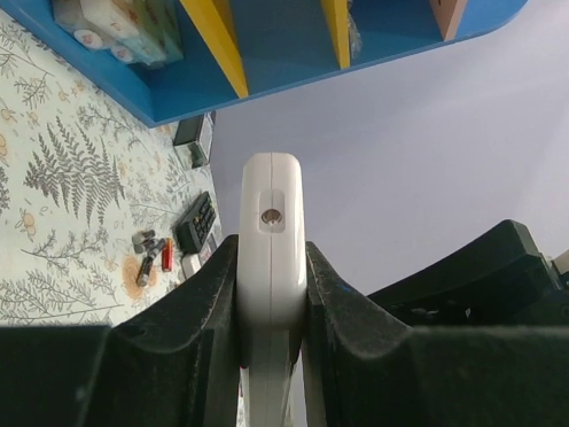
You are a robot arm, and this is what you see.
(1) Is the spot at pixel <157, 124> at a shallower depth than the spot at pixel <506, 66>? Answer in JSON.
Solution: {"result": true}
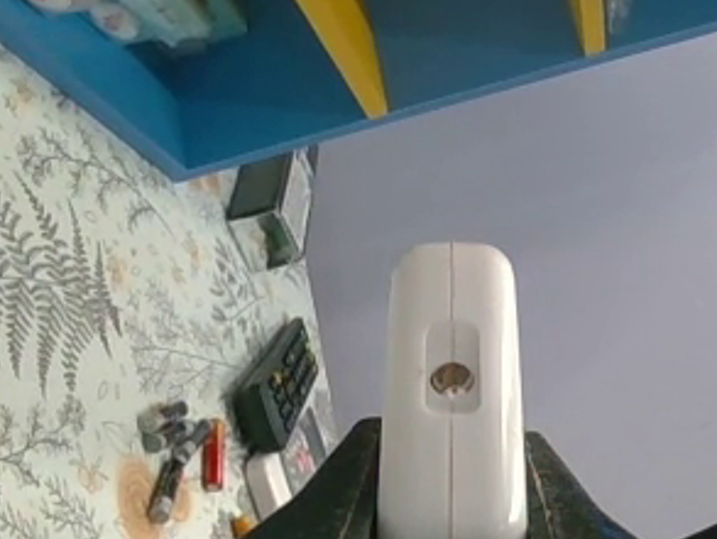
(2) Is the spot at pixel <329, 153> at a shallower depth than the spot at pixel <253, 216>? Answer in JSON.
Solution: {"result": false}
